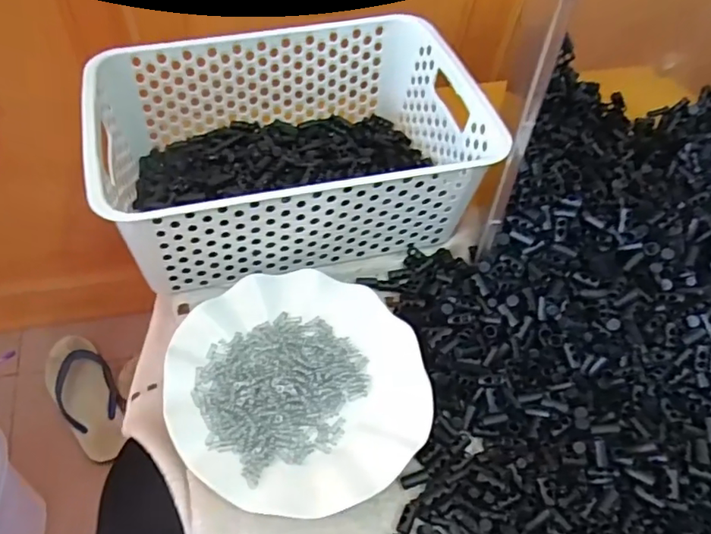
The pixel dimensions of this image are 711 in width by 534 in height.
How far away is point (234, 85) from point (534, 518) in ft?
1.41

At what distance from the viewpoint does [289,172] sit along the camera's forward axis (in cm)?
47.0

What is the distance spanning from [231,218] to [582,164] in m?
0.28

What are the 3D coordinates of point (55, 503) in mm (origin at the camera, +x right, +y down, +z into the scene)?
(-443, 349, 777)

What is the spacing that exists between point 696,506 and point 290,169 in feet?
1.23

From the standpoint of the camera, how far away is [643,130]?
1.737 ft

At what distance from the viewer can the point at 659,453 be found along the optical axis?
15.30 inches

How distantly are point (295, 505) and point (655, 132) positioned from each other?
434 millimetres

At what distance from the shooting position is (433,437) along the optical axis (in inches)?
15.83

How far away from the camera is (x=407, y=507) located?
371 millimetres

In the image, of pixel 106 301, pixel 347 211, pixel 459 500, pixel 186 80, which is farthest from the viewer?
pixel 106 301

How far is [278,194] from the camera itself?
1.285ft

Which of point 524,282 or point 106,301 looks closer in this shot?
point 524,282

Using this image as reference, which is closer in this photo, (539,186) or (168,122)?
(539,186)

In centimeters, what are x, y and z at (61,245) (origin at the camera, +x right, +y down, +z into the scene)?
(-53.2, -3.9, 96.3)

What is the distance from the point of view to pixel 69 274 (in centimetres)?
104.1

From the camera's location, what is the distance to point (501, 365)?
1.394ft

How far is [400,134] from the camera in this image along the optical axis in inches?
22.70

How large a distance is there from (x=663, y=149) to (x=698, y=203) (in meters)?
0.07

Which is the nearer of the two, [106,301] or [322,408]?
[322,408]

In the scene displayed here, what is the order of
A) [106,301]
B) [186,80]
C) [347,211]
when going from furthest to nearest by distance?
1. [106,301]
2. [186,80]
3. [347,211]

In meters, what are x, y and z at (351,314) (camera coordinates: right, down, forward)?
(-0.004, 0.037, 0.447)

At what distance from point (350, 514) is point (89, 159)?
30.2 centimetres
